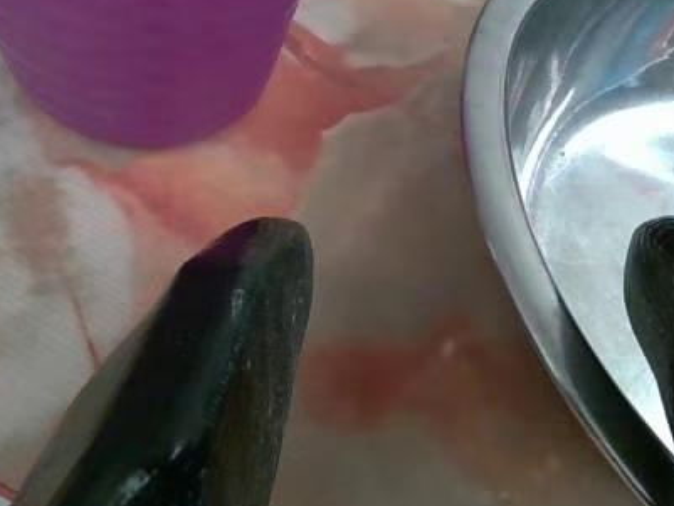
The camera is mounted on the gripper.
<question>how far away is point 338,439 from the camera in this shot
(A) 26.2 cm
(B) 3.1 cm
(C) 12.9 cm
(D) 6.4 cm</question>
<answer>(C) 12.9 cm</answer>
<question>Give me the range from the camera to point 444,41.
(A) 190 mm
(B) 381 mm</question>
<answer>(A) 190 mm</answer>
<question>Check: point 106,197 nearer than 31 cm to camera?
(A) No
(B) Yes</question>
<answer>(B) Yes</answer>
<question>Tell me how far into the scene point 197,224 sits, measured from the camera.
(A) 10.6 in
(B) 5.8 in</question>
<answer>(B) 5.8 in</answer>
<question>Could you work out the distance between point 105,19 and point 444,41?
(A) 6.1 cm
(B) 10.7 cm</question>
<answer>(B) 10.7 cm</answer>
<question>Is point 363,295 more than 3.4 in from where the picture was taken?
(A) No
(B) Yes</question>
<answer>(B) Yes</answer>
